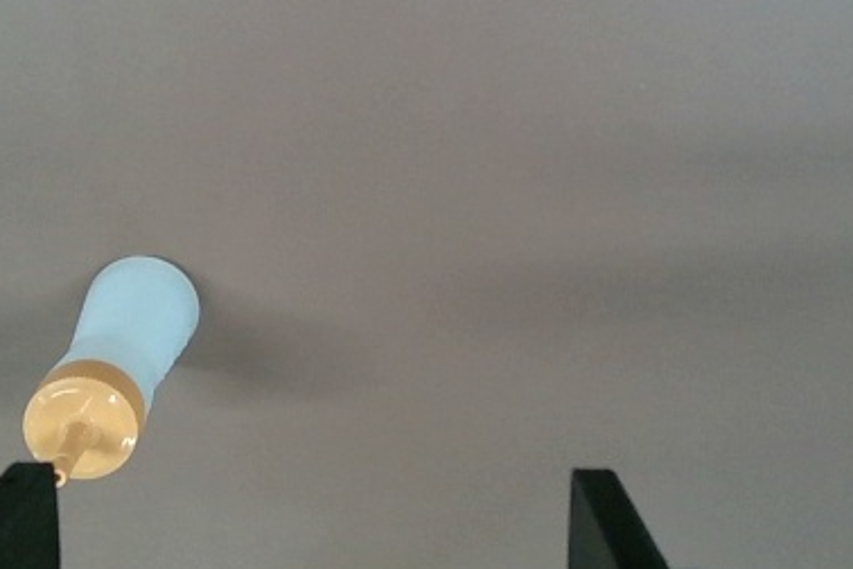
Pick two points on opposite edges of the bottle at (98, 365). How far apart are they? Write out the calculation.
Physical span ≈ 4.8 cm
Opposite edges: (68, 350), (153, 393)
Apparent span = √((153 − 68)² + (393 − 350)²) = 95 px
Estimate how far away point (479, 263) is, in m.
0.561
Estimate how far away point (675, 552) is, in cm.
61.3
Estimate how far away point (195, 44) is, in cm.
52.4
